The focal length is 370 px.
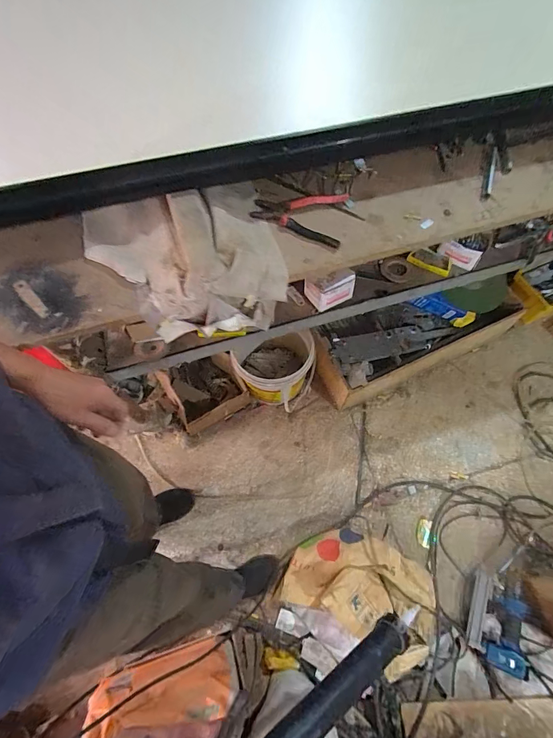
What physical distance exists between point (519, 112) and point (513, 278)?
96.5 cm

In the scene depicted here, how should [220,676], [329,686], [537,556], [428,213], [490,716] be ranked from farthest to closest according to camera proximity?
[537,556] > [490,716] > [220,676] > [428,213] > [329,686]

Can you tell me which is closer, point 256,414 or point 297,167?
point 297,167

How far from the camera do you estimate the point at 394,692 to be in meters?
1.070

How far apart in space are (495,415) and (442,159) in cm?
106.0

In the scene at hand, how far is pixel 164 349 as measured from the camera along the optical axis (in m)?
0.998

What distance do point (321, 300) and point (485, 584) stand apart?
1.046m

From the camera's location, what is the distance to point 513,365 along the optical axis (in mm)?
1575

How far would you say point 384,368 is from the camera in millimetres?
1351

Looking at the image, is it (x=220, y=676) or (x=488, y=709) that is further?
(x=488, y=709)

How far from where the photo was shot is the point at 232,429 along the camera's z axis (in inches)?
56.86

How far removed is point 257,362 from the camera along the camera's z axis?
1512mm

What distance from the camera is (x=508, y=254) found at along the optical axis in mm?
1140

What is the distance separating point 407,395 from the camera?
1504mm

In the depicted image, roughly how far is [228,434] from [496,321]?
1109 millimetres

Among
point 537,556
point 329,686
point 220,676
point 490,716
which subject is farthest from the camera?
point 537,556

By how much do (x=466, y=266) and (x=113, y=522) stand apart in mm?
1120

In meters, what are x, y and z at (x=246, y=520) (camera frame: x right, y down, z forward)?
(-0.105, 0.533, 1.302)

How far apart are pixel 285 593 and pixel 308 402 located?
2.177 ft

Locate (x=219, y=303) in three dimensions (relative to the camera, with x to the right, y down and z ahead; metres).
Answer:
(-0.098, -0.113, 0.644)

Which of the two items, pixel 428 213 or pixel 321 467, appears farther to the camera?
pixel 321 467

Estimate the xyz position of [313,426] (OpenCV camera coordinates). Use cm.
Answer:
(14.6, 22.6, 144.8)

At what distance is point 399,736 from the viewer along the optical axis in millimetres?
1010
